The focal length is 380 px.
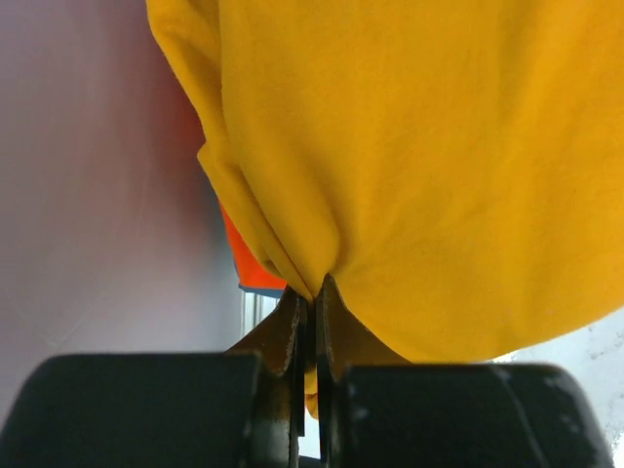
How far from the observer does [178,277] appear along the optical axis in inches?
9.25

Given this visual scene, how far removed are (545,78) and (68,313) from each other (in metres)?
0.225

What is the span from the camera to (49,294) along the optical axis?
5.45 inches

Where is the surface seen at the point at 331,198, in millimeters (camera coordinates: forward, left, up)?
(152, -6, 15)

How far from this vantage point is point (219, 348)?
32.0cm

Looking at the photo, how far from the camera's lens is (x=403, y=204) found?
17.4 centimetres

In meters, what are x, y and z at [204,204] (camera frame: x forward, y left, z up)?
(0.259, 0.077, 0.021)

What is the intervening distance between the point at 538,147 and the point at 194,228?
0.202 meters

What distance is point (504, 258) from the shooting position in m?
0.200

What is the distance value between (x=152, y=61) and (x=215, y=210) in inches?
4.67

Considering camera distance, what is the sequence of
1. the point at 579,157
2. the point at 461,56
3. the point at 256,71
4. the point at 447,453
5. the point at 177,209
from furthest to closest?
the point at 177,209 → the point at 579,157 → the point at 461,56 → the point at 256,71 → the point at 447,453

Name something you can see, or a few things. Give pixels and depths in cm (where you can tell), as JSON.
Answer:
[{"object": "mustard cloth", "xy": [439, 146], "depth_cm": 17.6}, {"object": "red-orange t-shirt", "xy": [245, 258]}]

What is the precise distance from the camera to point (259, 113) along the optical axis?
0.139 metres

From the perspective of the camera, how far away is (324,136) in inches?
5.80

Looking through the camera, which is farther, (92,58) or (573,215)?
(573,215)

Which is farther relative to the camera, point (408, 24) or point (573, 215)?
point (573, 215)

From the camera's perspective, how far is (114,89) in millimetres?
158
